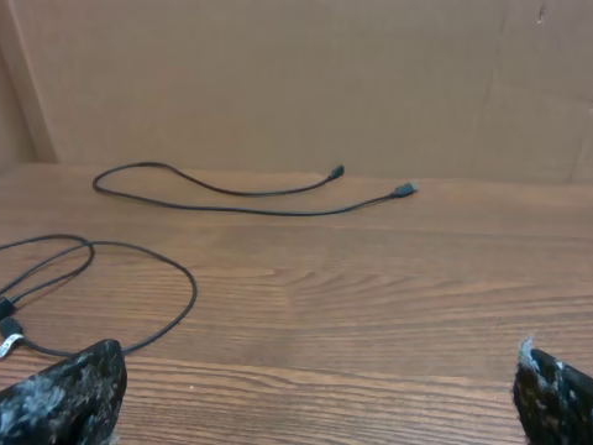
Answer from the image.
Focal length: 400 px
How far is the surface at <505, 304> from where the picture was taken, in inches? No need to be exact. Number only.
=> 14
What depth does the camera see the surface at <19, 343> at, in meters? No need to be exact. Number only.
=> 0.34
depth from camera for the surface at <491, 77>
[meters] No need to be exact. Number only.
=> 0.52
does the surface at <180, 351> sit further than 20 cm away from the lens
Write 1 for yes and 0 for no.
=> 1
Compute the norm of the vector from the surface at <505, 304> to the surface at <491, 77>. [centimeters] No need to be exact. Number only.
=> 33
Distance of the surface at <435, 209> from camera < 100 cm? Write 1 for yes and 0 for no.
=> 1
